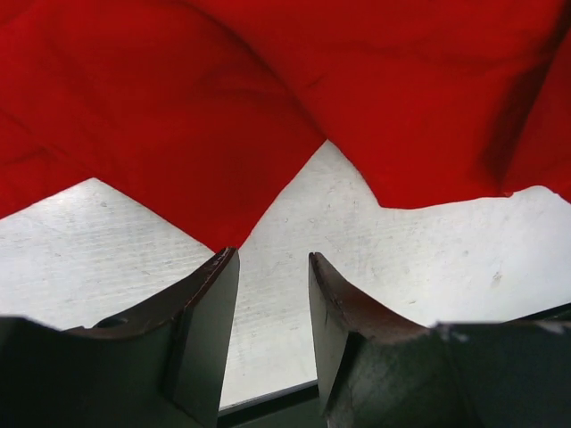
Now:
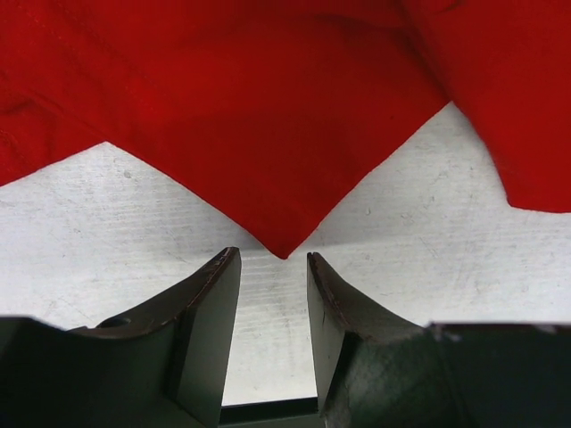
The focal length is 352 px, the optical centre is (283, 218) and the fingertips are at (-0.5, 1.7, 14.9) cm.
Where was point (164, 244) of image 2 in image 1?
[132, 260]
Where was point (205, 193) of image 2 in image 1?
[166, 213]
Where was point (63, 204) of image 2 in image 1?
[48, 233]
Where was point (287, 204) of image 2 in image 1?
[228, 218]
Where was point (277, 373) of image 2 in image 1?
[230, 373]
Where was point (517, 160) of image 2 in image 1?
[376, 173]
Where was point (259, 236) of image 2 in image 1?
[209, 245]
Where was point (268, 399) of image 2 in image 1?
[235, 402]
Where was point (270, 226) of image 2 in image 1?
[216, 236]
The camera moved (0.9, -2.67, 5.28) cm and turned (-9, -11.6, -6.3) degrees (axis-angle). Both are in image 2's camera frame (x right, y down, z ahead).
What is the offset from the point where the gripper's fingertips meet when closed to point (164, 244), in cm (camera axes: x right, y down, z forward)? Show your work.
In image 1: (132, 260)
Lens distortion: small
Without the rotation = (132, 260) rotated by (9, 11.6, 6.3) degrees = (210, 192)
Disparity in y = 192 - 244 = -52 px
Pixels from centre = 192 - 218 = -26 px
Depth = (focal length * move down - pixels from centre * move ahead) / disparity = (352 * (-2.67) - (-26) * 5.28) / (-52) = (-939.84 - (-137.28)) / (-52) = -802.56 / (-52) = 15.4 cm
Right of the camera = (x - centre x) * depth / focal length = (164 - 283) * 15.4 / 352 = -5.2 cm
Down from the camera = (y - centre y) * depth / focal length = (244 - 218) * 15.4 / 352 = 1.1 cm
Offset = (right, down, depth) - fingertips = (-5.2, 1.1, 15.4) - (-0.5, 1.7, 14.9) = (-4.7, -0.6, 0.5) cm
Between the fingers? maybe
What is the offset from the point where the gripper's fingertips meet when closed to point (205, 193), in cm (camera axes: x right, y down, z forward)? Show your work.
In image 1: (166, 213)
Lens distortion: small
Without the rotation = (166, 213) rotated by (9, 11.6, 6.3) degrees = (244, 150)
Disparity in y = 150 - 193 = -43 px
Pixels from centre = 150 - 218 = -68 px
Depth = (focal length * move down - pixels from centre * move ahead) / disparity = (352 * (-2.67) - (-68) * 5.28) / (-43) = (-939.84 - (-359.04)) / (-43) = -580.8 / (-43) = 13.5 cm
Right of the camera = (x - centre x) * depth / focal length = (205 - 283) * 13.5 / 352 = -3.0 cm
Down from the camera = (y - centre y) * depth / focal length = (193 - 218) * 13.5 / 352 = -1.0 cm
Offset = (right, down, depth) - fingertips = (-3.0, -1.0, 13.5) - (-0.5, 1.7, 14.9) = (-2.5, -2.7, -1.4) cm
Between the fingers? no
